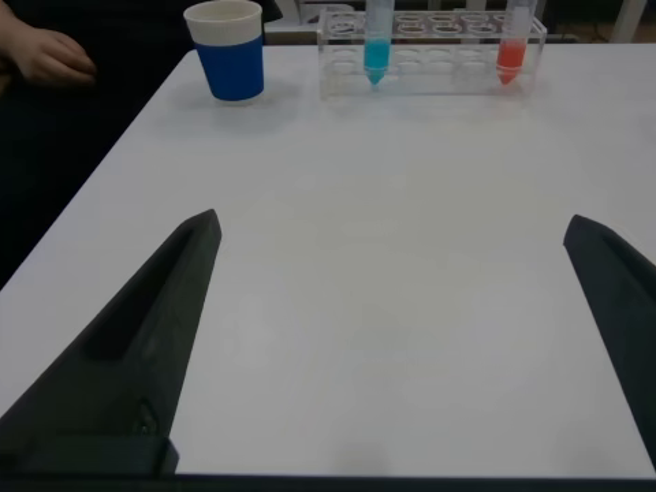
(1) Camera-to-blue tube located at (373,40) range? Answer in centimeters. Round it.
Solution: Close to 46 centimetres.
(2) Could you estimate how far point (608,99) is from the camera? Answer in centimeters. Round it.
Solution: Close to 48 centimetres.
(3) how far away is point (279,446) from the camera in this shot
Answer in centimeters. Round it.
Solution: 23 centimetres from the camera.
